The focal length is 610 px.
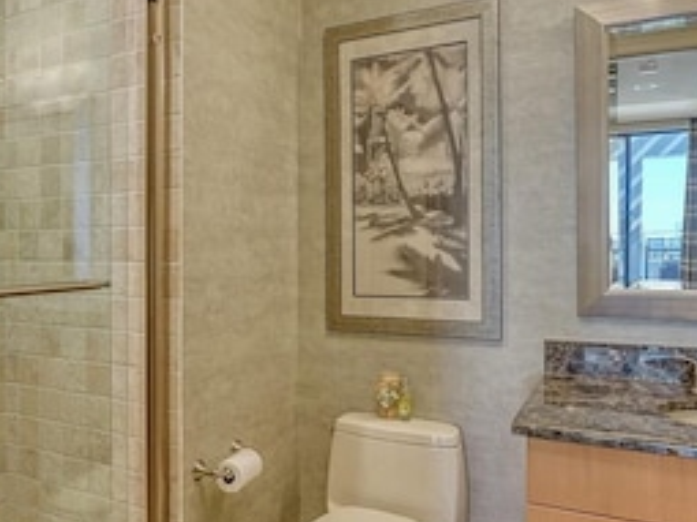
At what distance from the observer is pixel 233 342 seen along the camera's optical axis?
1.89 m

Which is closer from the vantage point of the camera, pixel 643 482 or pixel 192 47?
pixel 643 482

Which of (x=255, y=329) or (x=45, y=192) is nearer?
(x=45, y=192)

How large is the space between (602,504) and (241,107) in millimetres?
1440

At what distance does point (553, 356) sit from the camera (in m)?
1.95

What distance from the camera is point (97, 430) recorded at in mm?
1680

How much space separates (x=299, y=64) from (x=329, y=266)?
0.75 metres

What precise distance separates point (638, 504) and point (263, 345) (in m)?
1.15

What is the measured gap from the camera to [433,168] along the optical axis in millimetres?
2078

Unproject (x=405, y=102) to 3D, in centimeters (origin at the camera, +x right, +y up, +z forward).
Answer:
(17, 54, 211)

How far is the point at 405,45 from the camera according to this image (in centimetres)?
210

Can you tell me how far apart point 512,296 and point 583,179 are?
0.41 metres

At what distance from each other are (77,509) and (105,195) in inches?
36.2

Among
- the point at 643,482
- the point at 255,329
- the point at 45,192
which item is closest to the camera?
the point at 643,482

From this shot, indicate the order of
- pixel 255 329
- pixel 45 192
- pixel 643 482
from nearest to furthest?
pixel 643 482 → pixel 45 192 → pixel 255 329

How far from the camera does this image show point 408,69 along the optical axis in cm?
210

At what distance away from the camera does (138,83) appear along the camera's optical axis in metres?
1.63

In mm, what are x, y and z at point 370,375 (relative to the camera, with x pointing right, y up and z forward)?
(51, -401, 2164)

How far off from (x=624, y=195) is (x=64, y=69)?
164 cm

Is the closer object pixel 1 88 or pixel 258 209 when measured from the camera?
pixel 1 88

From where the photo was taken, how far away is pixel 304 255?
2255 mm

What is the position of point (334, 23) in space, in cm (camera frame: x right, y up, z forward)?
(-7, 86, 220)

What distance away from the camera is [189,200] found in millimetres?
1677
